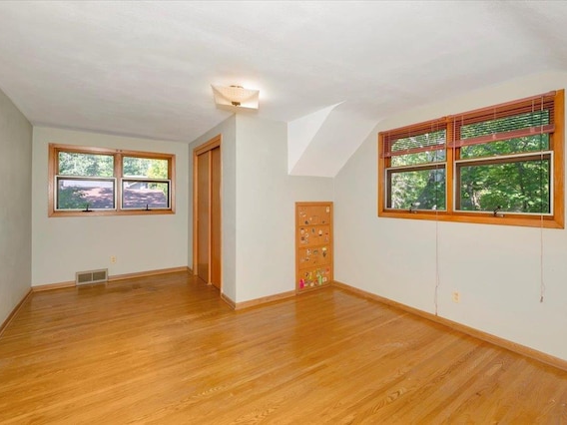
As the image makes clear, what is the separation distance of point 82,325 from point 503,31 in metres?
4.41

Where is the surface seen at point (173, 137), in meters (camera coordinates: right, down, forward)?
(-1.82, -1.25, 4.82)

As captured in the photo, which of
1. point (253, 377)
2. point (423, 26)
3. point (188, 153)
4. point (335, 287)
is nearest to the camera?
point (423, 26)

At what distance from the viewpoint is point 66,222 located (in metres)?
4.44

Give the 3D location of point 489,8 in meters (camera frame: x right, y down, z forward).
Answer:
(1.10, -1.09, 1.50)

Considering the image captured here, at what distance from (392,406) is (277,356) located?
983 mm

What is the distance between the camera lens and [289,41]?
188cm

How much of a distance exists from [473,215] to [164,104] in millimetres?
3465

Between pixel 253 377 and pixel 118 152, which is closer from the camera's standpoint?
pixel 253 377

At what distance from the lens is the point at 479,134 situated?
9.27 feet

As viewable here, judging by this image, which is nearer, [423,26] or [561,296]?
[423,26]

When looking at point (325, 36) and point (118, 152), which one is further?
point (118, 152)

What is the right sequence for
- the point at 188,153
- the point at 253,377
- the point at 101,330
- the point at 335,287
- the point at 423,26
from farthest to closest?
the point at 188,153
the point at 335,287
the point at 101,330
the point at 253,377
the point at 423,26

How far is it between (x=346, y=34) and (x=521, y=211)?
224cm

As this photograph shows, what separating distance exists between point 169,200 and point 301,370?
3.99m

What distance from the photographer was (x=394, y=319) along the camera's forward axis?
10.5 feet

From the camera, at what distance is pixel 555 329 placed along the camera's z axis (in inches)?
90.4

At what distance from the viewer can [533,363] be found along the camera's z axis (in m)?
2.31

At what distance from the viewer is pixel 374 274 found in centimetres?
384

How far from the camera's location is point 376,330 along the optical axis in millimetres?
2930

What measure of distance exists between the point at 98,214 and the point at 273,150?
9.98 ft

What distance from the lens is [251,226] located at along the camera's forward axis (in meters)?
3.68

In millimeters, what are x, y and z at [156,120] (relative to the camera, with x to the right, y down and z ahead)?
(-1658, -1206, 3808)
